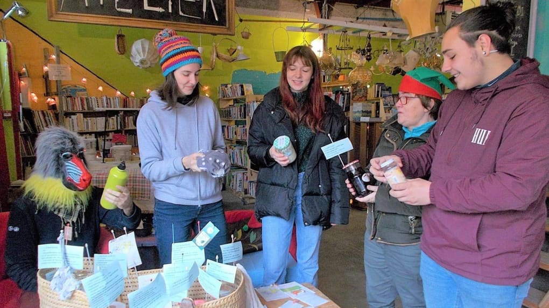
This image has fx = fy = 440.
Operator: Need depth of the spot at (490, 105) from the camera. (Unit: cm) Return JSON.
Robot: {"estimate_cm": 141.7}
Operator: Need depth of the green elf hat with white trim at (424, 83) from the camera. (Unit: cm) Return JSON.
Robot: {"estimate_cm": 185.3}
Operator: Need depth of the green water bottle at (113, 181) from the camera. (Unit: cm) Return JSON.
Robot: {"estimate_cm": 163.5}
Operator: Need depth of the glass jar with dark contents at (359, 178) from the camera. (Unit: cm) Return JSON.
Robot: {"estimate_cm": 188.4}
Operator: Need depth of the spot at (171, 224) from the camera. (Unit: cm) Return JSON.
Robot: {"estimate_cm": 190.5}
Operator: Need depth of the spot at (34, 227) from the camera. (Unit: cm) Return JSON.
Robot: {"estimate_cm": 178.9}
